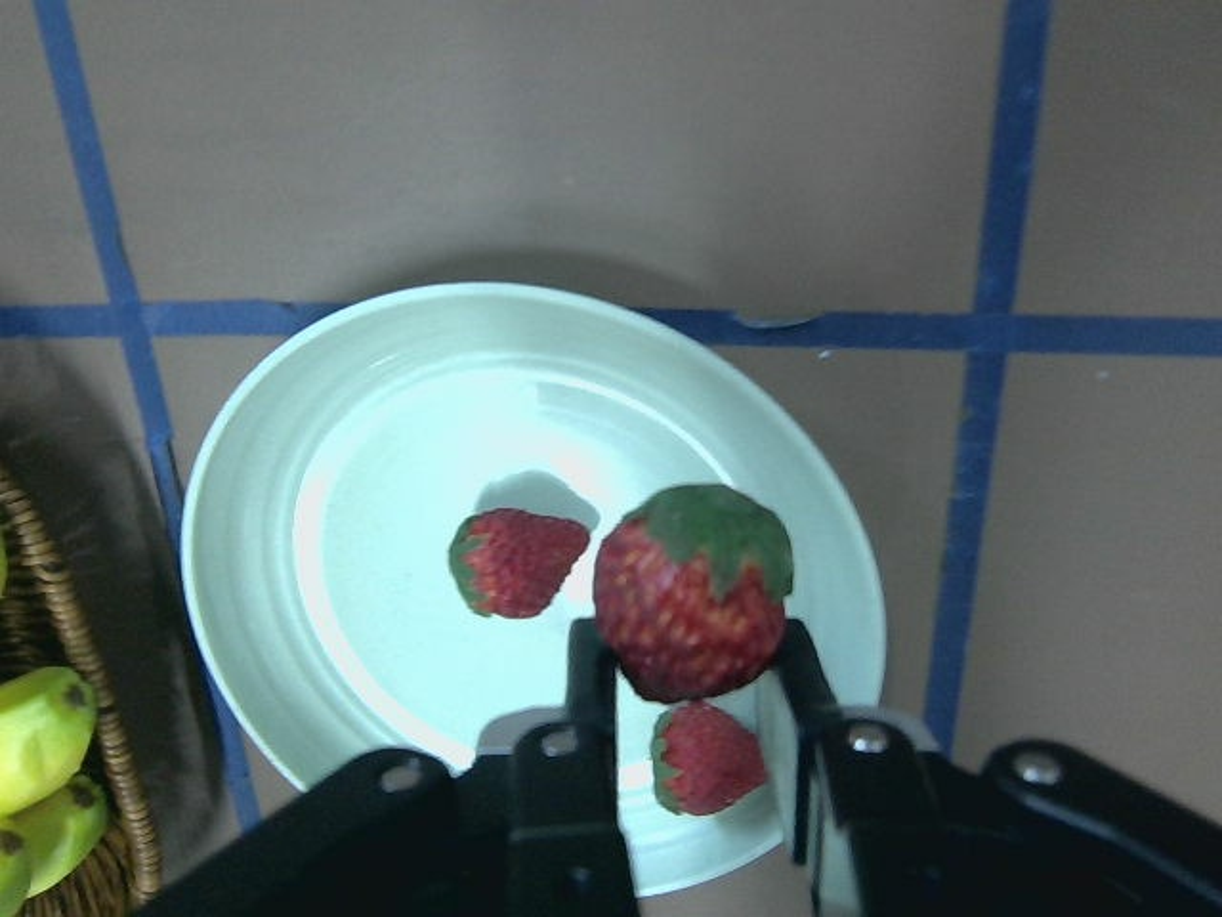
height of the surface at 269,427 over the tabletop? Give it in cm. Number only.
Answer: 1.9
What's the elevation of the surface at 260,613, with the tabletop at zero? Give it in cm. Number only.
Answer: 1.6
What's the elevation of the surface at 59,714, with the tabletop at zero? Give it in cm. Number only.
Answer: 5.3
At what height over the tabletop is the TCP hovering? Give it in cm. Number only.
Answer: 8.9
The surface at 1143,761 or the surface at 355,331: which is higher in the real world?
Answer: surface at 355,331
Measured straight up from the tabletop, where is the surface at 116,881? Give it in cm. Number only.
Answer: 3.3
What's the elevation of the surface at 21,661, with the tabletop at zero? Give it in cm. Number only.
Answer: 2.8
